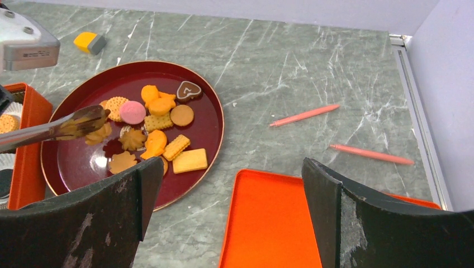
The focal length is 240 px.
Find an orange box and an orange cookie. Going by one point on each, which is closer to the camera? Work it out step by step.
Orange box: at (28, 183), depth: about 35.1 cm
Orange cookie: at (181, 114), depth: about 43.6 cm
Compare the depths: 35.1 < 43.6
Answer: orange box
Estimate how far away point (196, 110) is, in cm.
45.4
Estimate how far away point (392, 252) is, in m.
0.06
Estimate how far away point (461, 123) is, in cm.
41.6
